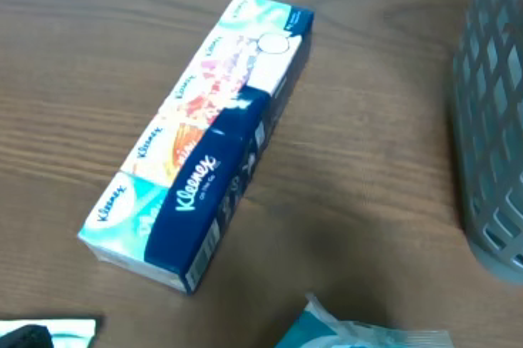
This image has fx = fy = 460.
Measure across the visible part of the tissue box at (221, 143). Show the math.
Physical span ≈ 8.3 cm
Endpoints: (157, 111), (256, 161)
Span in the image = √((256 - 157)² + (161 - 111)²) = 111 px
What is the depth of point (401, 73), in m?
0.446
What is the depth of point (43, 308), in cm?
31.8
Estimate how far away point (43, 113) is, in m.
0.409
